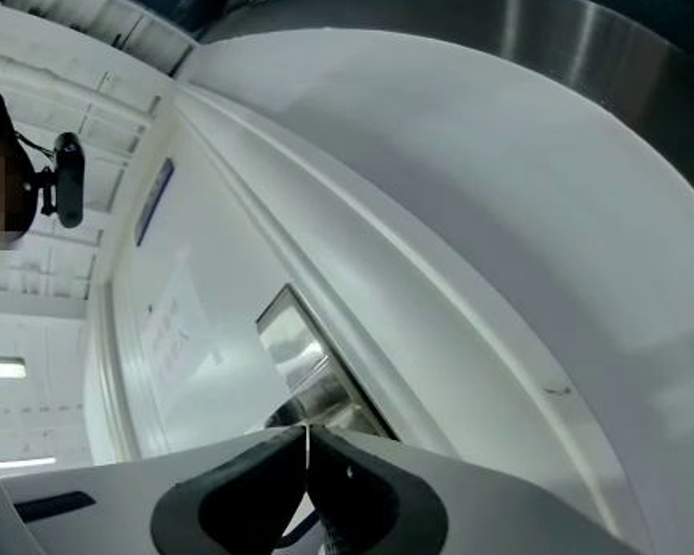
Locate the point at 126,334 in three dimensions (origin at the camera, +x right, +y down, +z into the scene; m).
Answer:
(-0.688, 0.163, 0.549)

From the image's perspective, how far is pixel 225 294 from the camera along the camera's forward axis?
32.5 centimetres

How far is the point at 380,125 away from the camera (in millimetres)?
226

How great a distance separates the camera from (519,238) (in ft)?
0.512

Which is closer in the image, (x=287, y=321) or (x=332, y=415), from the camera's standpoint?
(x=332, y=415)

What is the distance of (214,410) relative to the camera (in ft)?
0.965

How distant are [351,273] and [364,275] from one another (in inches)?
0.47

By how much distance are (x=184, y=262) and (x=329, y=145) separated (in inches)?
14.08

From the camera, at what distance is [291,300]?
25.9 centimetres

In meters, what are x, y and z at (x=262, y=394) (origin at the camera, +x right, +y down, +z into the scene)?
(-0.100, 0.143, 0.258)

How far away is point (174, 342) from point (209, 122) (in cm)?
44.2

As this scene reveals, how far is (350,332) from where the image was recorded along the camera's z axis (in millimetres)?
190

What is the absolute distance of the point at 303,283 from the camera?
0.727 feet

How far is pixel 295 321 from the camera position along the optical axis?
0.818 ft

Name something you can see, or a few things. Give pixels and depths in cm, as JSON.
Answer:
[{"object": "lock plate", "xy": [300, 348], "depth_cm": 23.8}]

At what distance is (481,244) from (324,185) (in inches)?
5.22

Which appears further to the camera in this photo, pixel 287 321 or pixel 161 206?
pixel 161 206

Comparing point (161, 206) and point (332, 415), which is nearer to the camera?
point (332, 415)
